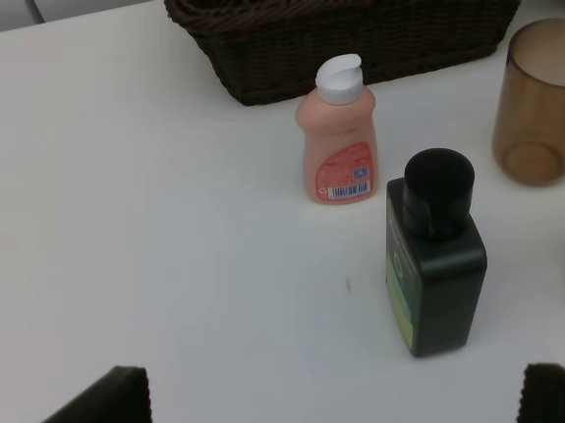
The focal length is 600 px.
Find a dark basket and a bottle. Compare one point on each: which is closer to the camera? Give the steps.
Dark basket: pixel (267, 48), depth ≈ 46.6 cm
Bottle: pixel (435, 249), depth ≈ 28.9 cm
Depths: 28.9 < 46.6
Answer: bottle
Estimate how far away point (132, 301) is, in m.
0.415
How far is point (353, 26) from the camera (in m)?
0.468
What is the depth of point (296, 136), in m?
0.498
